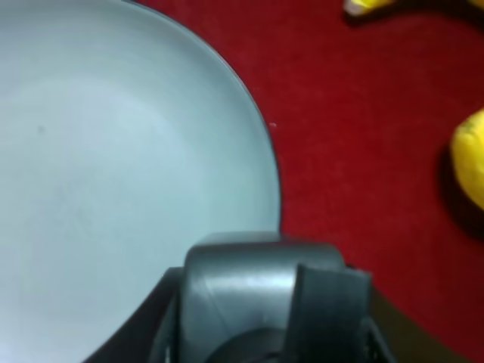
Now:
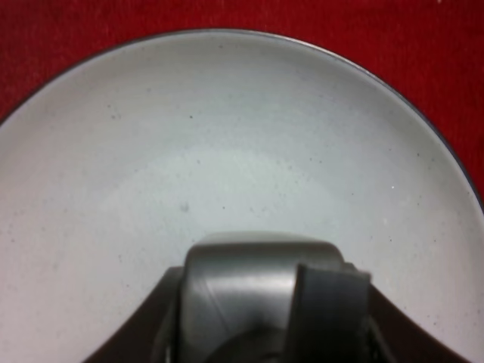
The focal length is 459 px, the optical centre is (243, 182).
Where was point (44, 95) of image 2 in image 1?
out of view
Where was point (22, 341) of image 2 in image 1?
out of view
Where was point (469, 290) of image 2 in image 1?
[251, 166]
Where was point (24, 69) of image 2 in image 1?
out of view
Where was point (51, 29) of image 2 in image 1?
out of view
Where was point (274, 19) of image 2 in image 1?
out of view
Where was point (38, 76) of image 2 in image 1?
out of view
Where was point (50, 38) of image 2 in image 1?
out of view
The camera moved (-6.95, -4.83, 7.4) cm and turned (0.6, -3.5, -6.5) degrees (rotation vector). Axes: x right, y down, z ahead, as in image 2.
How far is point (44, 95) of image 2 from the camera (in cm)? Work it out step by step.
Match in image 1: out of view, so can't triangulate
Estimated depth ≈ 17.1 cm
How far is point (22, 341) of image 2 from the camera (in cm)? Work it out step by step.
Match in image 1: out of view, so can't triangulate
Estimated depth ≈ 17.6 cm
